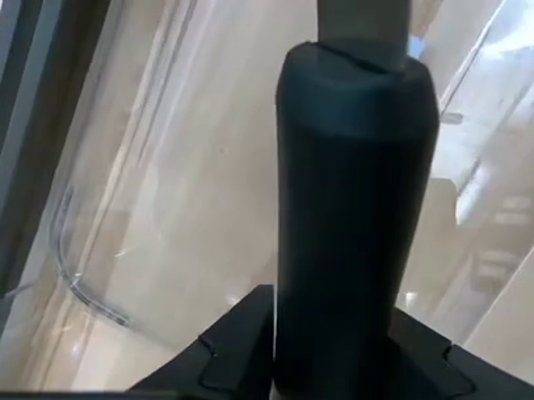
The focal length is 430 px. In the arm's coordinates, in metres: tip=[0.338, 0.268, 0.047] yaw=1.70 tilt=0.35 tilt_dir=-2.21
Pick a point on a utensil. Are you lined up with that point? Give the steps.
Utensil: pixel (350, 236)
Where the gripper would land: (313, 313)
Gap right in the image ≈ 0.013 m
Gap up in the image ≈ 0.025 m
Image right, in the arm's axes = (cos(yaw), sin(yaw)) = (cos(1.70), sin(1.70)) = (-0.129, 0.992)
Image up, in the arm's axes = (-sin(yaw), cos(yaw)) = (-0.992, -0.129)
Move = gap right * image right + gap up * image up = 0.013 * (-0.129, 0.992) + 0.025 * (-0.992, -0.129) = (-0.026, 0.010) m
Target = tip + move = (0.338, 0.268) + (-0.026, 0.010) = (0.312, 0.278) m
Length of the move = sqrt((-0.026)^2 + 0.010^2) = 0.028 m
Lined up (within 0.02 m)? 0.028 >= 0.02, so no
